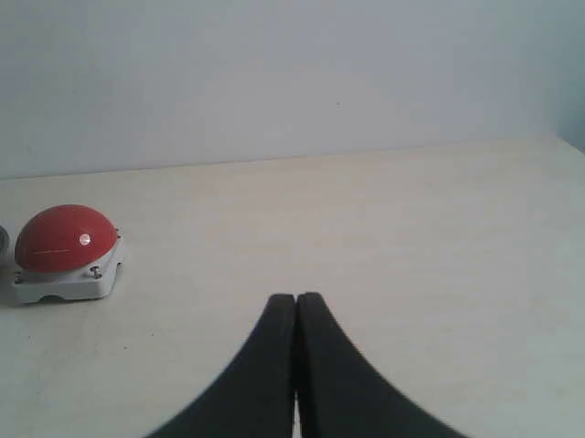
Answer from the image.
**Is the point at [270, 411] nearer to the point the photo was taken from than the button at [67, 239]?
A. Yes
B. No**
A

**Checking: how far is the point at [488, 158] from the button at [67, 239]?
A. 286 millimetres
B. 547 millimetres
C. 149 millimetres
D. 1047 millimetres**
B

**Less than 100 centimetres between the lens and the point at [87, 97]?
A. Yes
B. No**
A

